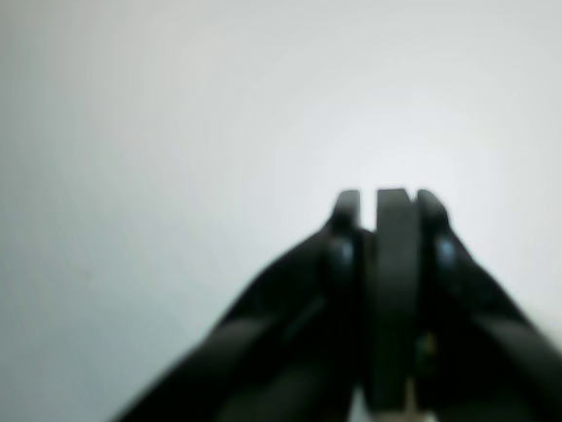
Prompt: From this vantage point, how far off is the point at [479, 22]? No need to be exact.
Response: Around 215 mm.

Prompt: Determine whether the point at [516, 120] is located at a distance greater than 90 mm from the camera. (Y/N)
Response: Y.

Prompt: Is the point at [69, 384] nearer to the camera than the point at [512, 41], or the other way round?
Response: The point at [69, 384].

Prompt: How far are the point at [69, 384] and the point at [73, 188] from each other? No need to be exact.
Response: Around 66 mm.

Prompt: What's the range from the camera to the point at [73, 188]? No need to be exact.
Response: Around 197 mm.

